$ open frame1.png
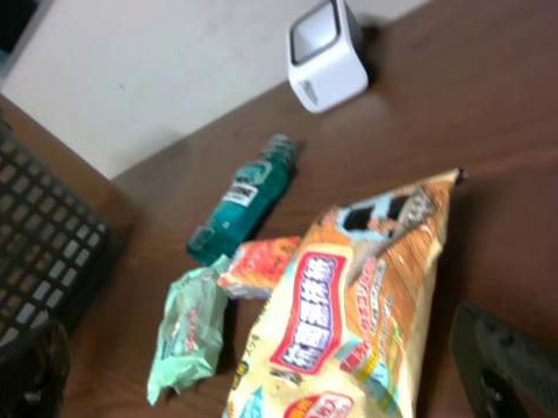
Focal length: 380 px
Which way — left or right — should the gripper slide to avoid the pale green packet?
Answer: Right.
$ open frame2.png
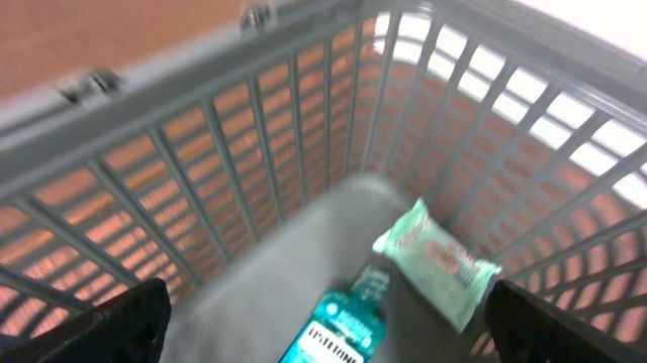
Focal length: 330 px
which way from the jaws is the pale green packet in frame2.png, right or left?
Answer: Right.
